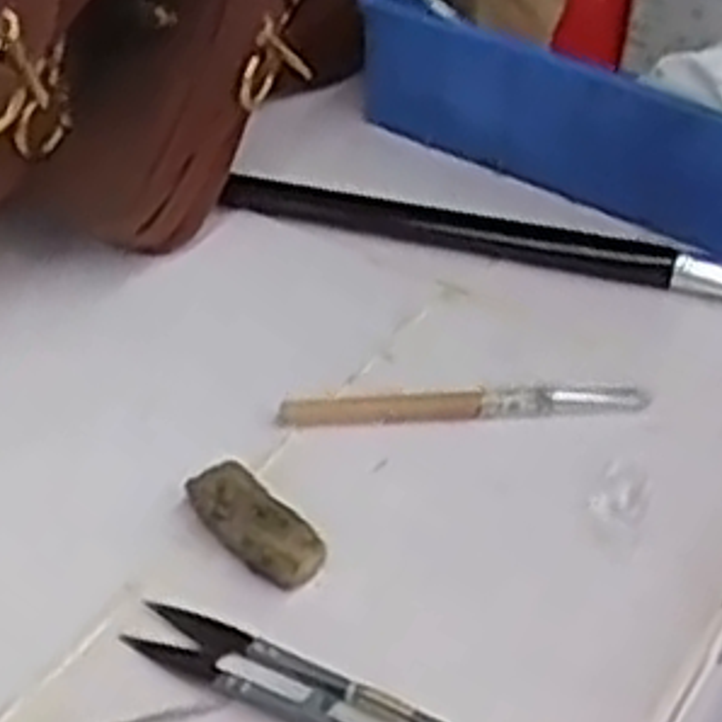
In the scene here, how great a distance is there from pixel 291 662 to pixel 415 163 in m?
0.317

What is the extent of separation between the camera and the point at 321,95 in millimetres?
717

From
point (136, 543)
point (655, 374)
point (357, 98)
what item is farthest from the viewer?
point (357, 98)

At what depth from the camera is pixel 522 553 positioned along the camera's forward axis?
1.631 ft

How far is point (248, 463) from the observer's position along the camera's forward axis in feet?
1.710

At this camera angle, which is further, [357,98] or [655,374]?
[357,98]

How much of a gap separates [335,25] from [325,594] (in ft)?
1.013

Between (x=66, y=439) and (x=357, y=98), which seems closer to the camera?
(x=66, y=439)

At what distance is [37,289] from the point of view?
59.9 cm

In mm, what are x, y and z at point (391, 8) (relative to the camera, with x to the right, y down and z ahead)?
(13, -154, 670)

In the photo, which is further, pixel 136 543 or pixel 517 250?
pixel 517 250

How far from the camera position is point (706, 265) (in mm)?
604

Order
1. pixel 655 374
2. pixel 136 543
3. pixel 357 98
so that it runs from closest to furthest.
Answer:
1. pixel 136 543
2. pixel 655 374
3. pixel 357 98

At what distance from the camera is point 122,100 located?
0.595 m

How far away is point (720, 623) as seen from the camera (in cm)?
47.0

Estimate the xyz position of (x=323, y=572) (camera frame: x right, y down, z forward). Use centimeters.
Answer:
(-1.2, 6.5, 48.0)

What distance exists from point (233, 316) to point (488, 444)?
0.401 ft

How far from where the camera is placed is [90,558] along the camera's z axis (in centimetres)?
49.1

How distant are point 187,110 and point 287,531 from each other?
0.626ft

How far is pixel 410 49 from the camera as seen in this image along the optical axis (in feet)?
2.200

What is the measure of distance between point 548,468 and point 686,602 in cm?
6.7

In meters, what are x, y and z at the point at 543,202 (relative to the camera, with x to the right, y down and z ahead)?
(0.080, -0.069, 0.671)

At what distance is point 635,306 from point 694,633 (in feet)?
0.532
